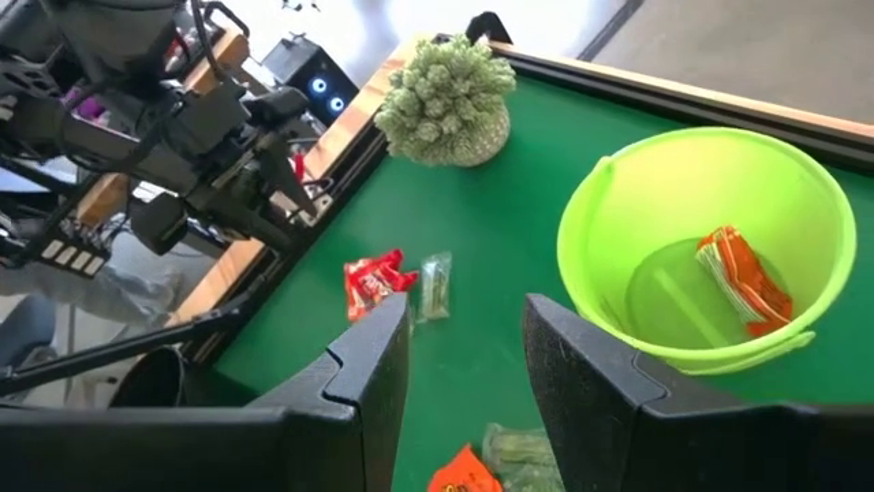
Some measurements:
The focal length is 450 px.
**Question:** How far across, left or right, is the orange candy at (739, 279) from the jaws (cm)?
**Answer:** Right: 20.3 cm.

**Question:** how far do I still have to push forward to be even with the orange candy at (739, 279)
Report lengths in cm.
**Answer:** 18.4 cm.

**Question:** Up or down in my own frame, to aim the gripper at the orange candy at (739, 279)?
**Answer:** Down.

